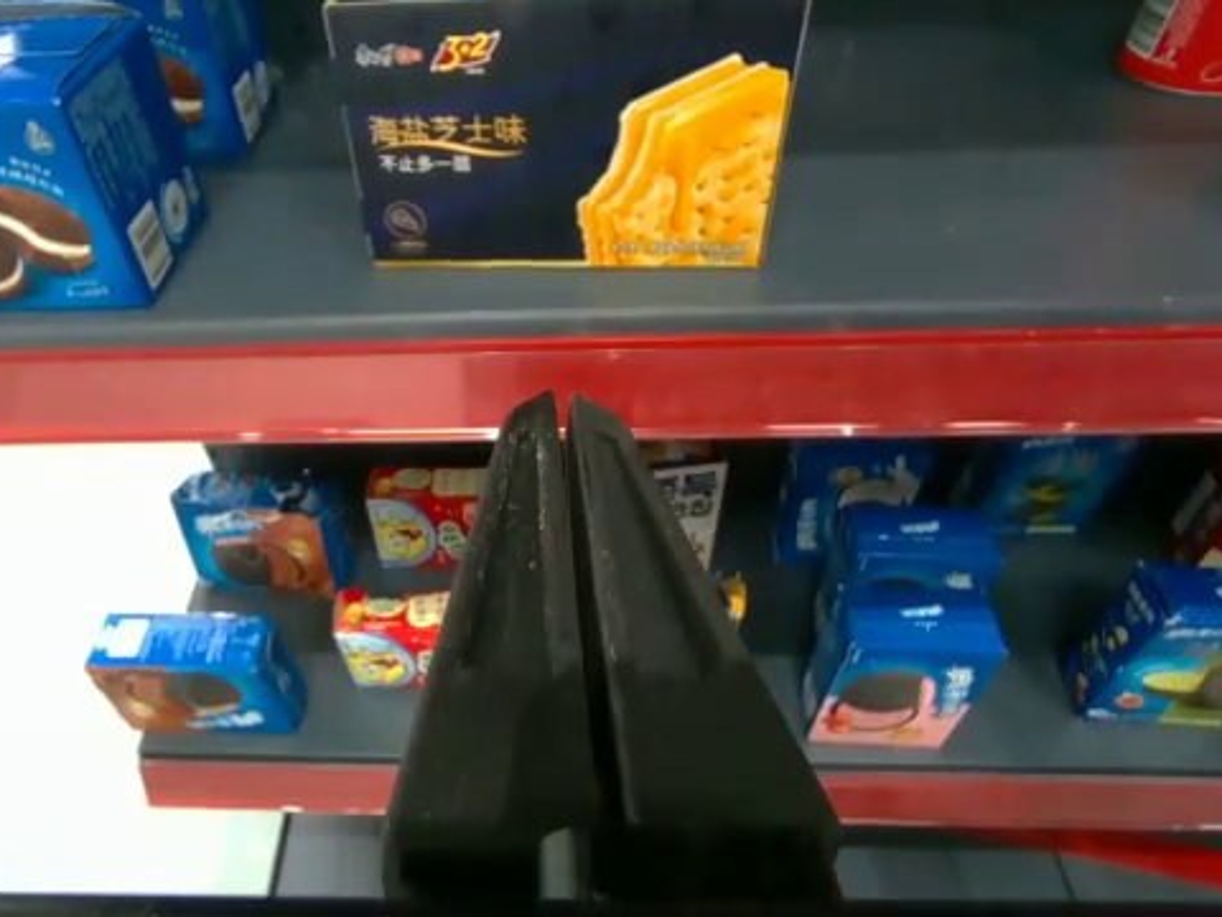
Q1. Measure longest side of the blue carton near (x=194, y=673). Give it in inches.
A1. roughly 5.7 inches

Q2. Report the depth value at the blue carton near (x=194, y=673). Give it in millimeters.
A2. roughly 566 millimeters

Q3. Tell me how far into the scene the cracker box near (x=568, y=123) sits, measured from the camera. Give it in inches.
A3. roughly 8.9 inches

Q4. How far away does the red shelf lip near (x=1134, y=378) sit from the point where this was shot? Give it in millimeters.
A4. roughly 237 millimeters

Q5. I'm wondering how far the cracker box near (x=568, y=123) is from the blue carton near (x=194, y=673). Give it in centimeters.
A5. roughly 47.0 centimeters

